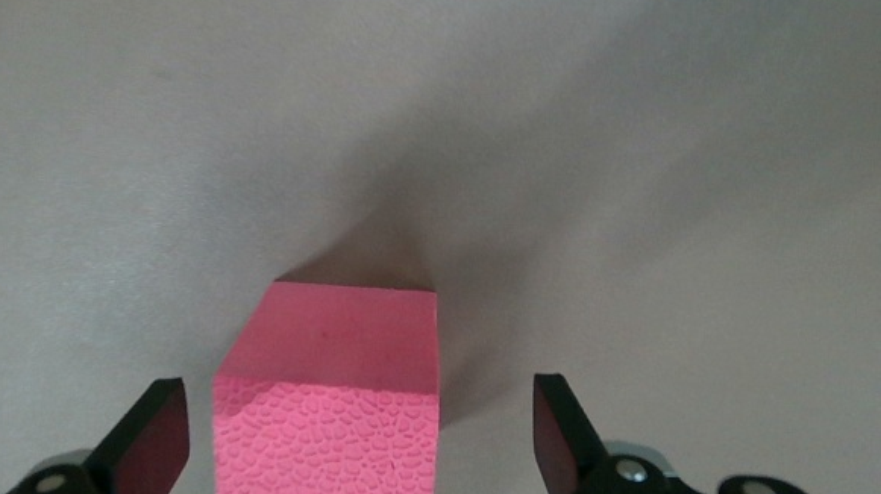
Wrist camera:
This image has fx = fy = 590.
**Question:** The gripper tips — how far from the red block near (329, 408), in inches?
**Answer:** The gap from the gripper tips to the red block near (329, 408) is around 0.9 in.

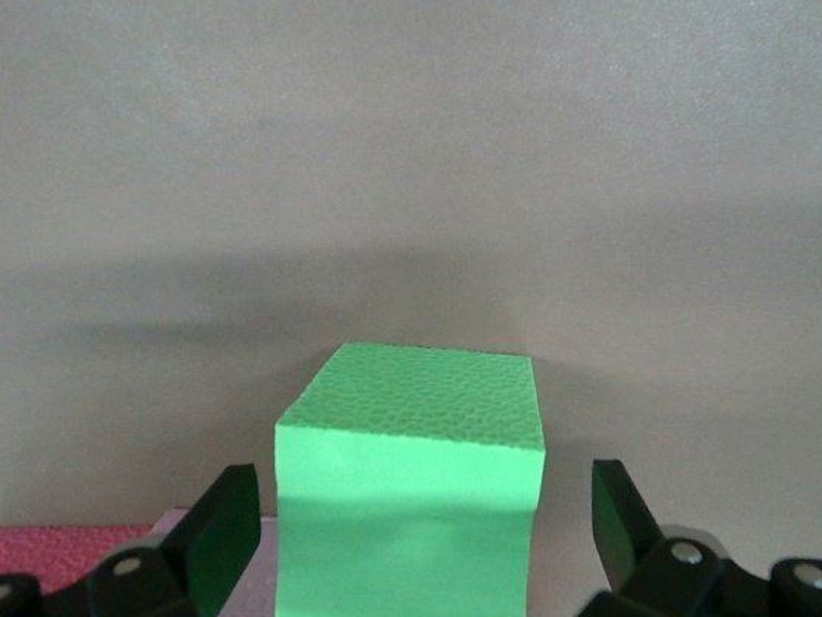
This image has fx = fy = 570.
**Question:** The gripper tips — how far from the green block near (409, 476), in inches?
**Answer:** The gap from the gripper tips to the green block near (409, 476) is around 1.9 in.

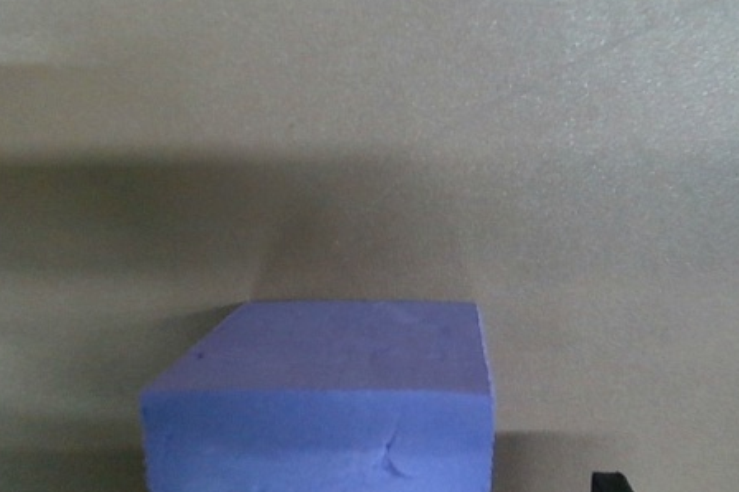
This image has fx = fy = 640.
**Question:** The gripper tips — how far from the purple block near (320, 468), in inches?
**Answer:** The gap from the gripper tips to the purple block near (320, 468) is around 2.6 in.

